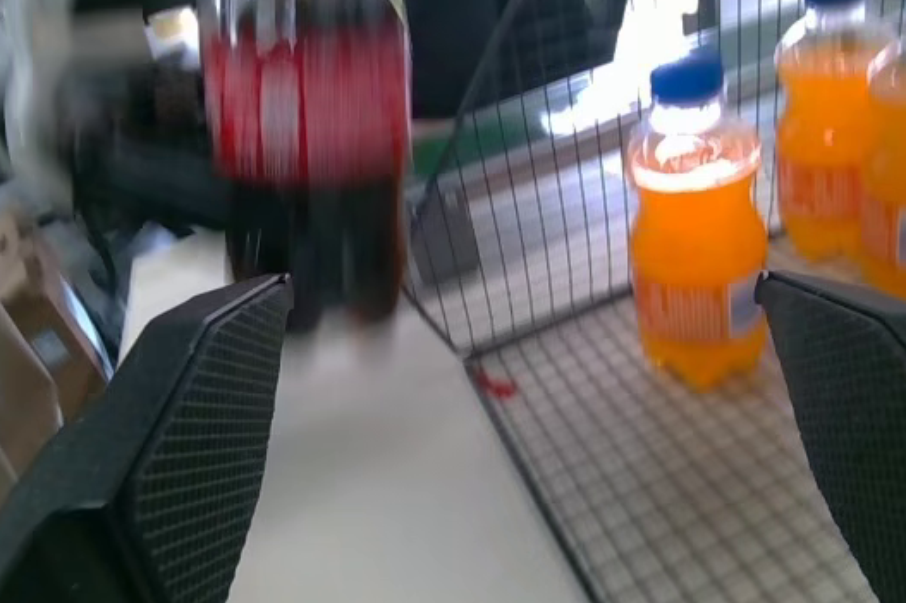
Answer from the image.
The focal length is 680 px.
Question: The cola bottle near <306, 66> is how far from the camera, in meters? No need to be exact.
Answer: 0.17 meters.

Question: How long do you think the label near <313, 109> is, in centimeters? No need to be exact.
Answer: 5 centimeters.

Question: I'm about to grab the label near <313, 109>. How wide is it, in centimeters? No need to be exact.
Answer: 4 centimeters.

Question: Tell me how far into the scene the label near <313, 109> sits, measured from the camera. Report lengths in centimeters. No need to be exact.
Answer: 17 centimeters.

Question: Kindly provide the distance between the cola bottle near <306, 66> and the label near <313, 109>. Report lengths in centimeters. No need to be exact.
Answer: 1 centimeter.

